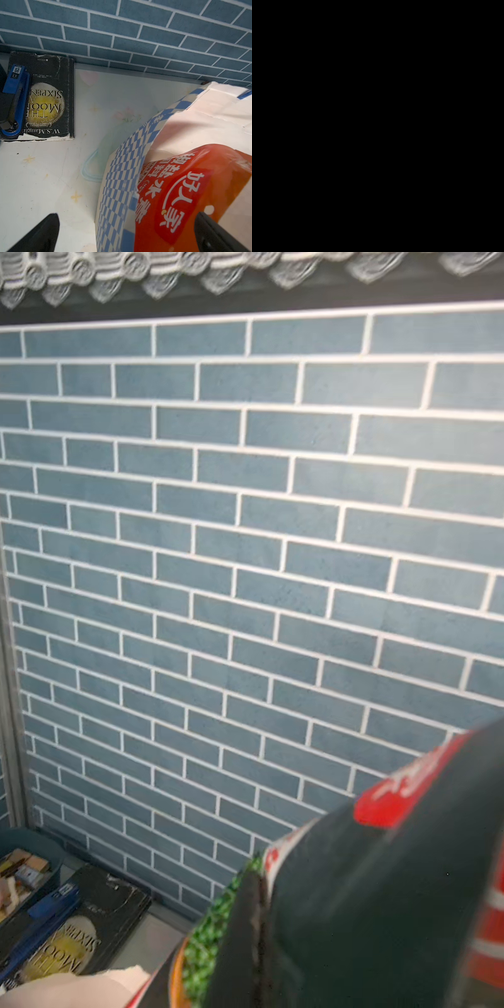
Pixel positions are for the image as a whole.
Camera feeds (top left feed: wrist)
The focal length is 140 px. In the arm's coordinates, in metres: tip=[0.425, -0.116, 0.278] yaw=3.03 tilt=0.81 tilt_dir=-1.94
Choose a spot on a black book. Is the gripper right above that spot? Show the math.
Black book: pixel (51, 98)
Where the gripper would land: (97, 192)
Gap right in the image ~ -0.127 m
Gap up in the image ~ 0.208 m
Image right, in the arm's axes = (cos(yaw), sin(yaw)) = (cos(3.03), sin(3.03)) = (-0.994, 0.111)
Image up, in the arm's axes = (-sin(yaw), cos(yaw)) = (-0.111, -0.994)
Move = gap right * image right + gap up * image up = -0.127 * (-0.994, 0.111) + 0.208 * (-0.111, -0.994) = (0.103, -0.221) m
New position = tip + move = (0.425, -0.116) + (0.103, -0.221) = (0.528, -0.337) m
Length of the move = sqrt(0.103**2 + (-0.221)**2) = 0.244 m
Lined up (within 0.02 m)? 0.244 >= 0.02, so no
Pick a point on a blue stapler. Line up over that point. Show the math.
Blue stapler: pixel (13, 98)
Where the gripper would land: (97, 192)
Gap right in the image ~ -0.181 m
Gap up in the image ~ 0.174 m
Image right, in the arm's axes = (cos(yaw), sin(yaw)) = (cos(3.03), sin(3.03)) = (-0.994, 0.111)
Image up, in the arm's axes = (-sin(yaw), cos(yaw)) = (-0.111, -0.994)
Move = gap right * image right + gap up * image up = -0.181 * (-0.994, 0.111) + 0.174 * (-0.111, -0.994) = (0.161, -0.193) m
New position = tip + move = (0.425, -0.116) + (0.161, -0.193) = (0.586, -0.309) m
Length of the move = sqrt(0.161**2 + (-0.193)**2) = 0.251 m
Lined up before moving (within 0.02 m)? 0.251 >= 0.02, so no
